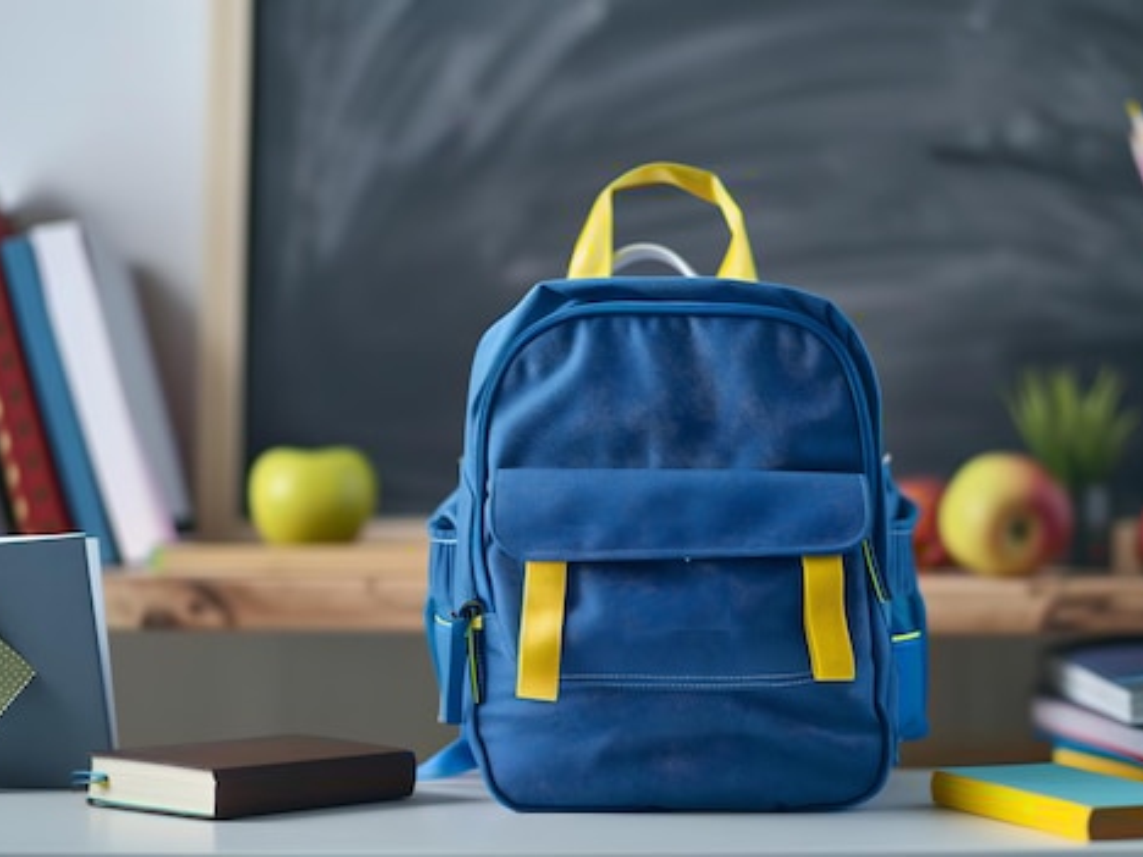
The blue backpack at column 672, row 545 has a width of 0.22m.
Measured from the camera, the white book at column 106, row 386 is 1.74m away.
Comparing the notebook with blue cover at column 1075, row 802 with the blue book at column 54, row 396, the object at greater depth is the blue book.
Judging from the image, the white book at column 106, row 386 is about 0.22m long.
The span of the blue book at column 54, row 396 along its longest direction is 0.21m.
The camera sees the dark brown notebook at column 250, row 775 at a depth of 1.22m.
